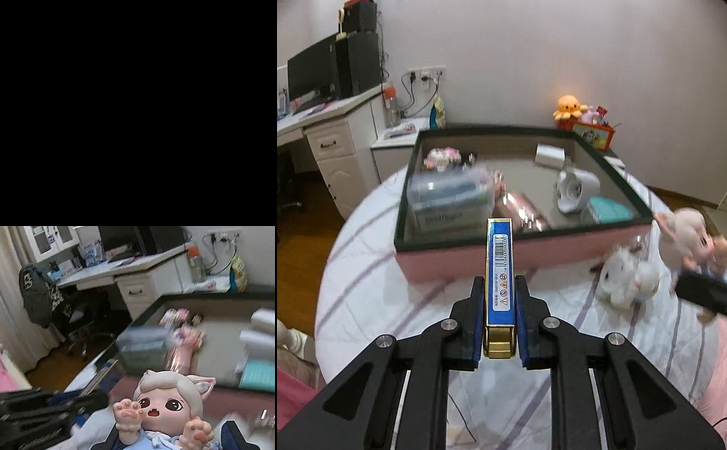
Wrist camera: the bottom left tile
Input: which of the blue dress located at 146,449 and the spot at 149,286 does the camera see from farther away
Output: The spot at 149,286
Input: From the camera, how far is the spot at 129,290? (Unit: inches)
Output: Approx. 51.6 inches
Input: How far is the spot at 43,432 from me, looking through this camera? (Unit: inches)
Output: Approx. 4.9 inches
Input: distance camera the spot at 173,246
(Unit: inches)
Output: Approx. 51.1 inches
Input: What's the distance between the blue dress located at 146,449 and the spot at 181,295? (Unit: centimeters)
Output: Approx. 37.2 centimeters
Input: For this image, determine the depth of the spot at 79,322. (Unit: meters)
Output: Approx. 1.857 meters
